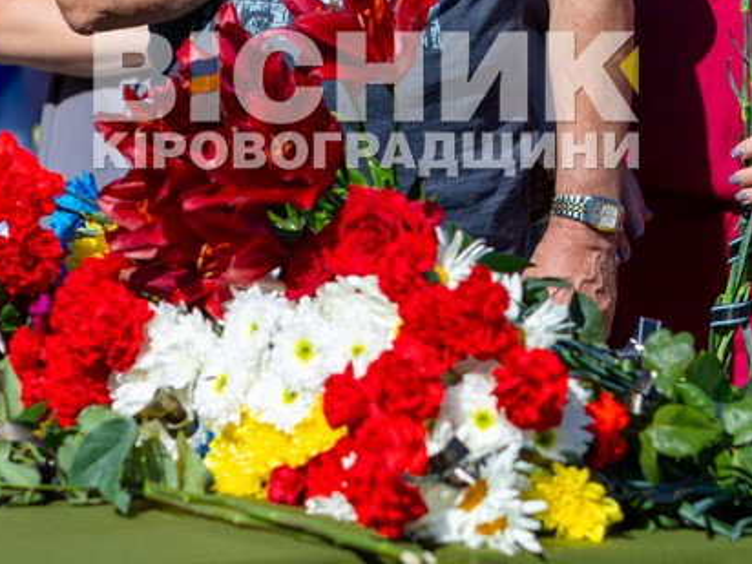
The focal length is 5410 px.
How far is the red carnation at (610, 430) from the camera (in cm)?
509.8
